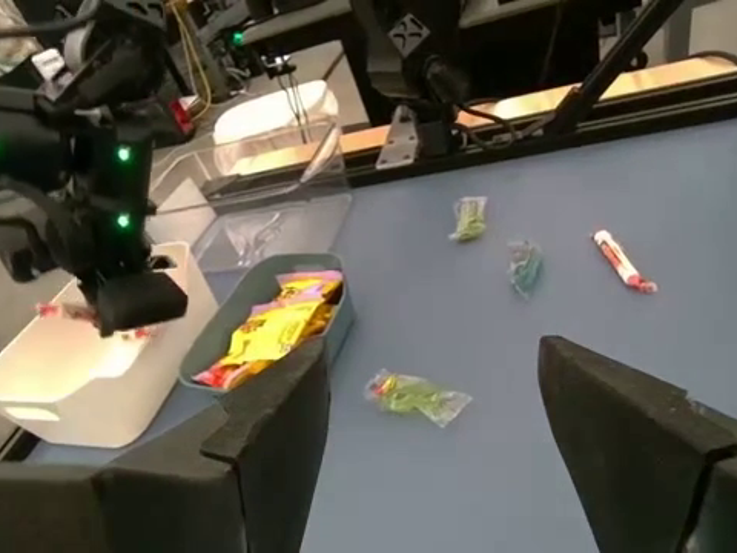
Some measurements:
The approach depth from the fingertips to the teal container at x=255, y=291 is about 33.9cm.
In end-effector coordinates, the vertical delta from the gripper's pointing axis to the white container at x=82, y=412 is 17.9cm down.
Measured left/right from the fingertips, the white container at x=82, y=412 sits 25.7cm to the left.
The fingertips would come level with the white container at x=82, y=412 after a forward move of 23.9cm.
Horizontally, the teal container at x=255, y=291 is offset from the gripper to the left.
